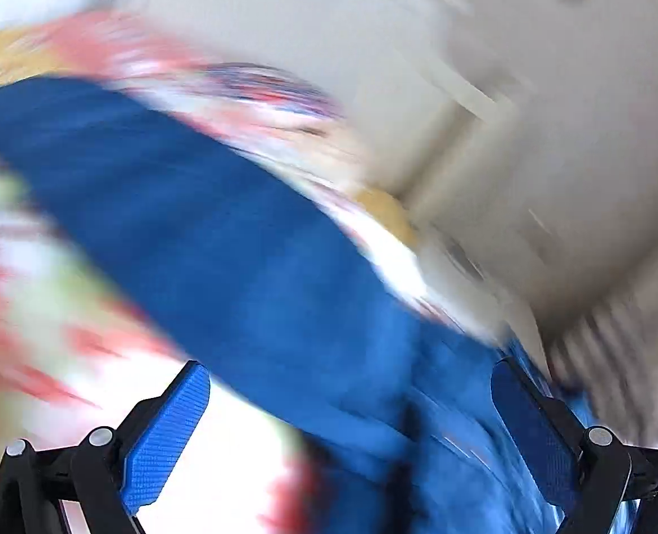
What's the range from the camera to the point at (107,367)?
Around 129 millimeters

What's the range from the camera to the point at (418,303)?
Around 400 millimeters

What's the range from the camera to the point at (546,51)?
Around 717 millimeters

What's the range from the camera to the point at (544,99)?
Around 788 millimeters

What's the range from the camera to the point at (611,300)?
Around 818 millimeters

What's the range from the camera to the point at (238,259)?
Around 197 millimeters

